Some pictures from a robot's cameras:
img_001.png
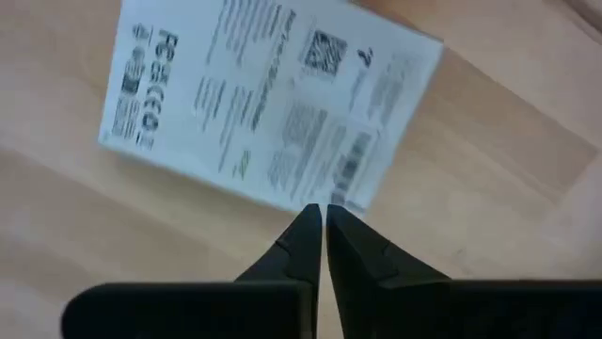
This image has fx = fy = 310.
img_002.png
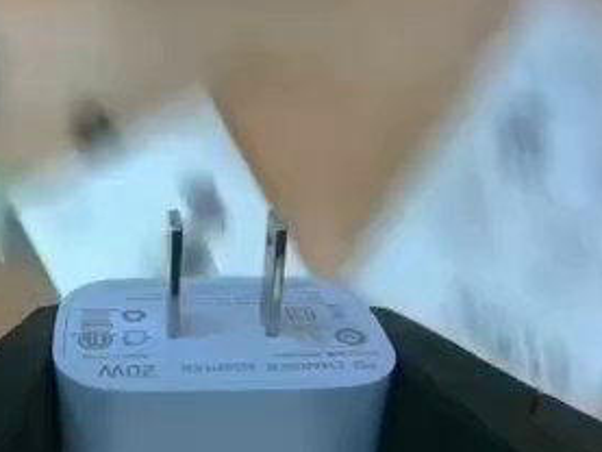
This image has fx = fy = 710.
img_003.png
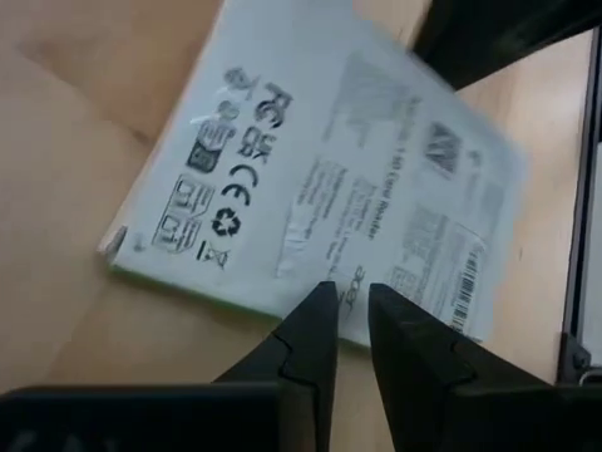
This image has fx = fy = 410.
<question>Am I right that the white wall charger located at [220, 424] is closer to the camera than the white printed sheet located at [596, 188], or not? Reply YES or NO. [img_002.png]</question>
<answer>YES</answer>
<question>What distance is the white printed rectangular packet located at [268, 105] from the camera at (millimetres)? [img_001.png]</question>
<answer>130 millimeters</answer>
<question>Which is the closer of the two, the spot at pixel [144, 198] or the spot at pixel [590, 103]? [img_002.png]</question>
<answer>the spot at pixel [590, 103]</answer>
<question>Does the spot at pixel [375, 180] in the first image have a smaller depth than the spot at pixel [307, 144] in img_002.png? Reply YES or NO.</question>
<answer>YES</answer>
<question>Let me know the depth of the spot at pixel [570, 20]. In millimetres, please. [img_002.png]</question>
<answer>240 millimeters</answer>
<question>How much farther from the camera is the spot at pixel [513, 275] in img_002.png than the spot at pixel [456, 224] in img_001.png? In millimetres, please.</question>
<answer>109 millimeters</answer>
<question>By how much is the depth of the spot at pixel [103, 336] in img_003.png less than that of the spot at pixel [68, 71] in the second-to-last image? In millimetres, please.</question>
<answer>193 millimeters</answer>
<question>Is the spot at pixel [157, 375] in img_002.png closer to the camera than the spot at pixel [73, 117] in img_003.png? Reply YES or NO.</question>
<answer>YES</answer>
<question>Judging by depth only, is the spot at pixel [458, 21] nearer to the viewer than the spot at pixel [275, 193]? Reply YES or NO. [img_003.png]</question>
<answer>NO</answer>
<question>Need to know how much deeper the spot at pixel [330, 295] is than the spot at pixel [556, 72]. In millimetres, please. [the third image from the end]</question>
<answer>35 millimeters</answer>
